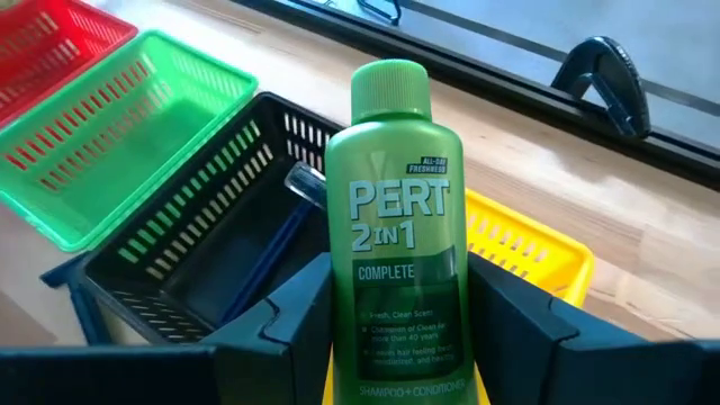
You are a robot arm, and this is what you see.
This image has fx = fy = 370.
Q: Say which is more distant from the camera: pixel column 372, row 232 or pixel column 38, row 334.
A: pixel column 38, row 334
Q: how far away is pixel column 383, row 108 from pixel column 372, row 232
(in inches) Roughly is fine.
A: 1
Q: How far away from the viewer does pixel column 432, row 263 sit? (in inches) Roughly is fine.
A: 3
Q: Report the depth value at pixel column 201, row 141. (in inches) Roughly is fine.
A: 9
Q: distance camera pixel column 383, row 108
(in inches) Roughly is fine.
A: 3
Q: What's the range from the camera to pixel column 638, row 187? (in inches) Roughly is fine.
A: 10
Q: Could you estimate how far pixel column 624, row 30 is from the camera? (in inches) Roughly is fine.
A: 56
